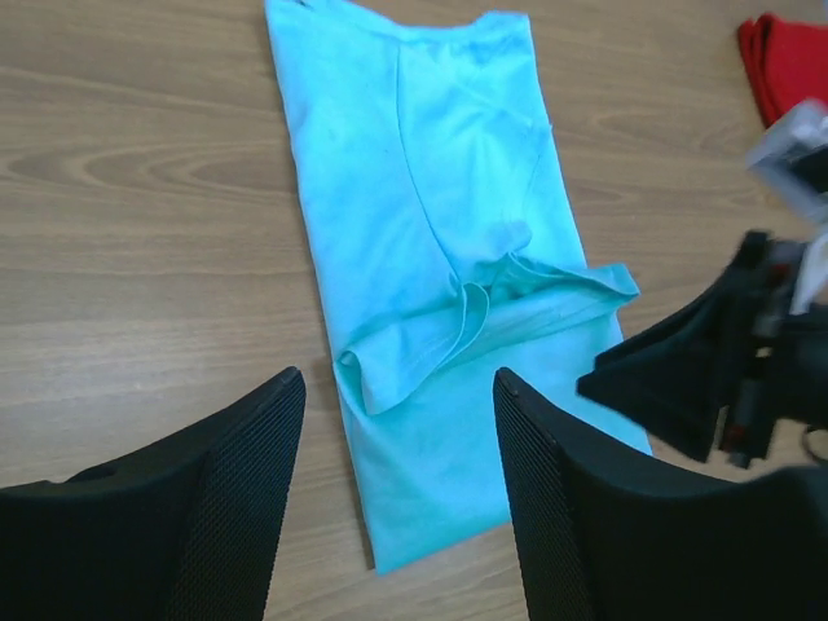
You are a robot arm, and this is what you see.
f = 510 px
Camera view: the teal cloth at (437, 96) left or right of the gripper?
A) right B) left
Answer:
A) right
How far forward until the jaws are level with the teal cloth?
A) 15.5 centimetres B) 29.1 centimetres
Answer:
B) 29.1 centimetres
